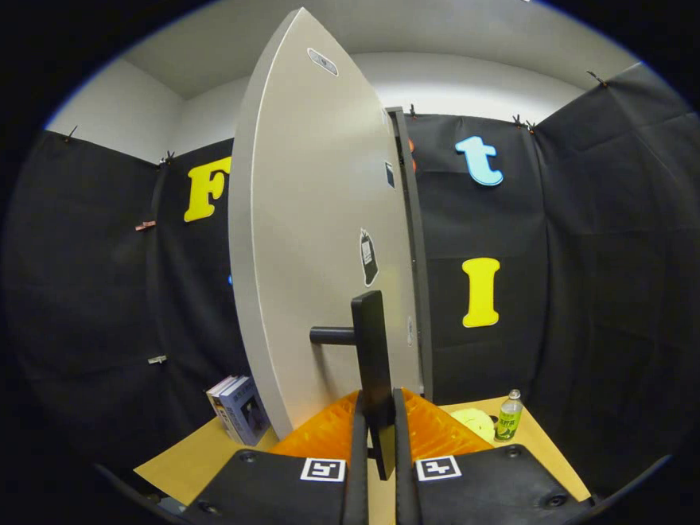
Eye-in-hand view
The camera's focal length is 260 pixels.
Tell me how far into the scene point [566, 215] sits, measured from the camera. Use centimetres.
Maybe 69.3 centimetres.
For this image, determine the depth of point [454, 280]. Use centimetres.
Point [454, 280] sits about 86.7 centimetres away.
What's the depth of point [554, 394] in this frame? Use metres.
Roughly 0.695 metres from the viewpoint.
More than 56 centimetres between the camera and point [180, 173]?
yes
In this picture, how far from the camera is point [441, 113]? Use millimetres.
Estimated at 865 millimetres.
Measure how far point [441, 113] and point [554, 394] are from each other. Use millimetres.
It's about 1440 millimetres.
